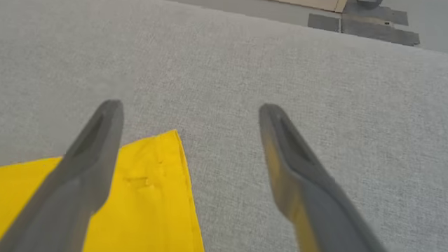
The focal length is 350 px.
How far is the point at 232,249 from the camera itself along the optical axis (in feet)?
0.758

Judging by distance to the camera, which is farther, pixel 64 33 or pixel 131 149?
pixel 64 33

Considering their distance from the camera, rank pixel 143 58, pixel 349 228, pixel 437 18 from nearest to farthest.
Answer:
pixel 349 228
pixel 143 58
pixel 437 18

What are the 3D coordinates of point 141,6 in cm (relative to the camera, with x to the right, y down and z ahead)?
(-8.6, -12.8, 34.7)

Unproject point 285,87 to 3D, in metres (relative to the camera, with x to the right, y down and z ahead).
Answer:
(0.053, -0.034, 0.300)

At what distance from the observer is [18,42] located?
30.8 centimetres

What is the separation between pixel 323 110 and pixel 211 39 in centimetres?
12.0

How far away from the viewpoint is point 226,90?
29.4cm

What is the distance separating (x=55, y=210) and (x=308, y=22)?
0.835 m

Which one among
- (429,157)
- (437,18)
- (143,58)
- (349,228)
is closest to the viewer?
(349,228)

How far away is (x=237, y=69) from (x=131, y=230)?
0.522ft

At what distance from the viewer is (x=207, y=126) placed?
0.274m

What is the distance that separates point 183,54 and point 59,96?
11.7 centimetres

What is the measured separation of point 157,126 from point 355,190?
0.485ft

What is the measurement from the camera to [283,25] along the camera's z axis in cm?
34.4

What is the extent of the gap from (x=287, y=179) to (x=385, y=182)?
7.86 inches

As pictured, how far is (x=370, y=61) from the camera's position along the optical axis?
1.063 ft

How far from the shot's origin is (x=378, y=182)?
0.858ft

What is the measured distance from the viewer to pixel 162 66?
0.992 ft

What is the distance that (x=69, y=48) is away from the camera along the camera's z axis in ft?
1.011

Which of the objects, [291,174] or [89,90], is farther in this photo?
[89,90]

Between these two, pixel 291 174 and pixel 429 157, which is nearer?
pixel 291 174

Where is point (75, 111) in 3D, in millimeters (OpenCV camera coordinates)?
(-122, -11, 273)
